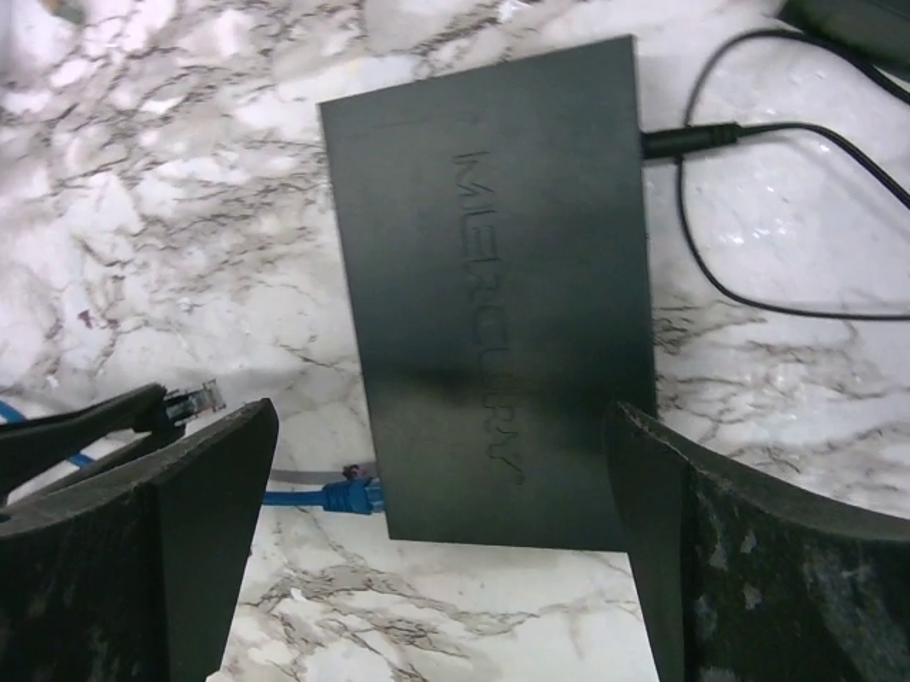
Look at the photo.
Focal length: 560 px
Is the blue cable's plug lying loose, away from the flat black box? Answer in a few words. No, it's at the box's edge.
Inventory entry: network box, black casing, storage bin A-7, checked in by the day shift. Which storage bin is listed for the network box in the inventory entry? The network box is listed in storage bin A-7.
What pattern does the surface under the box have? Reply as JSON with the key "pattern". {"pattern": "marble veining"}
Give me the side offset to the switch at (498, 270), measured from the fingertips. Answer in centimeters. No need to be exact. Right: 2 cm
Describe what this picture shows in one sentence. A flat black box with blue and black cables at its edges lies on a marble-patterned surface, with dark gripper fingers in the foreground.
